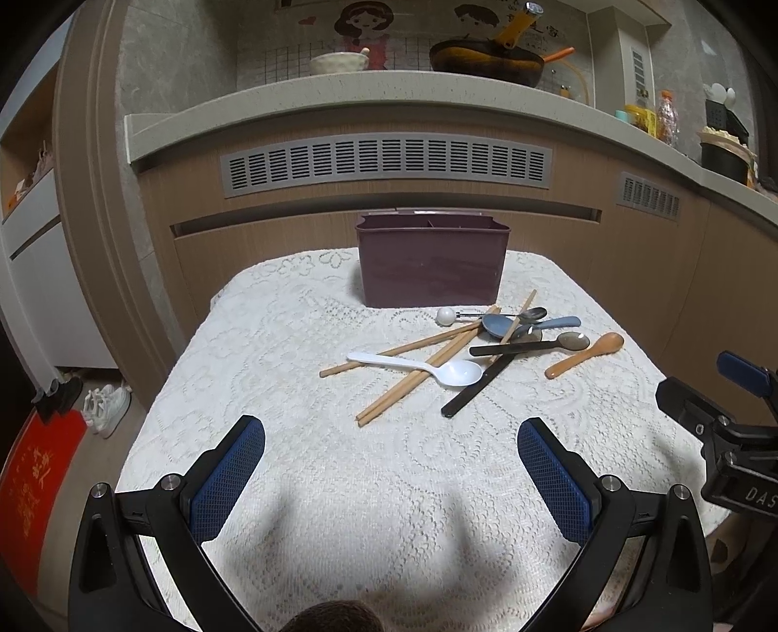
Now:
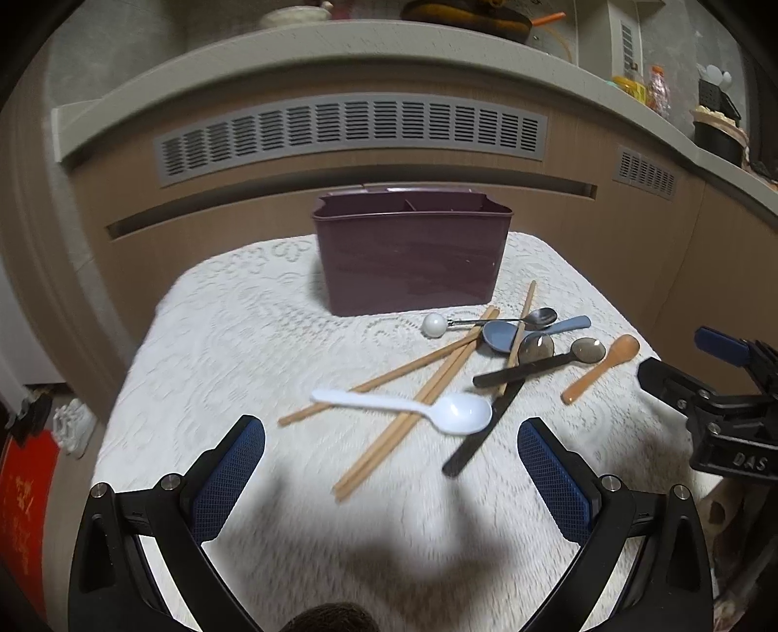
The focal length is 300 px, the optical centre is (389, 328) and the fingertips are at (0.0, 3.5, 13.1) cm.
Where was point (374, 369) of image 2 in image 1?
[396, 344]
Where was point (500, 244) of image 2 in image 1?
[500, 257]
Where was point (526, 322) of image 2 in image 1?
[520, 317]
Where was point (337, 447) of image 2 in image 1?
[363, 391]
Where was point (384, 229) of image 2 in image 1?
[408, 241]
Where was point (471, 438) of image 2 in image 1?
[465, 391]
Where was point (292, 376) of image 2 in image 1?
[332, 345]
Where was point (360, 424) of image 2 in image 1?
[382, 377]
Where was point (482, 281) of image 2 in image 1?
[487, 288]
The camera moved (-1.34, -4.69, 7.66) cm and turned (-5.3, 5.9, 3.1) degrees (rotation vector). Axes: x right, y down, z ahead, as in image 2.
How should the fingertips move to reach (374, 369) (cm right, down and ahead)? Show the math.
Same point in image 1: (396, 344)
Lens distortion: small
Corrected for the turn = (396, 344) rotated by (5.3, -5.9, -3.1) degrees = (365, 317)
Disparity in y = 317 − 369 = -52 px
Pixels from centre = 317 − 328 = -11 px
Depth = (focal length × move down − pixels from centre × move ahead) / disparity = (300 × (-4.69) − (-11) × 7.66) / (-52) = (-1407 − (-84.26)) / (-52) = -1322.74 / (-52) = 25.4 cm
Right of the camera = (x − centre x) × depth / focal length = (374 − 389) × 25.4 / 300 = -1.3 cm
Down from the camera = (y − centre y) × depth / focal length = (369 − 328) × 25.4 / 300 = 3.5 cm
From the fingertips = (right, down, depth) − fingertips = (-1.3, 3.5, 25.4) − (0.0, 3.5, 13.1) = (-1.3, 0.0, 12.3) cm
Would closing now pinch that exact spot? no
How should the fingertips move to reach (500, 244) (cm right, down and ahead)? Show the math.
Same point in image 1: (500, 257)
Lens distortion: small
Corrected for the turn = (500, 257) rotated by (5.3, -5.9, -3.1) degrees = (464, 225)
Disparity in x = 464 − 500 = -36 px
Pixels from centre = 464 − 389 = 75 px
Depth = (focal length × move right − pixels from centre × move ahead) / disparity = (300 × (-1.34) − 75 × 7.66) / (-36) = (-402 − 574.5) / (-36) = -976.5 / (-36) = 27.1 cm
Right of the camera ≈ 10.8 cm
Down from the camera ≈ -8.2 cm
From the fingertips = (right, down, depth) − fingertips = (10.8, -8.2, 27.1) − (0.0, 3.5, 13.1) = (10.8, -11.7, 14.0) cm
Would closing now pinch that exact spot? no
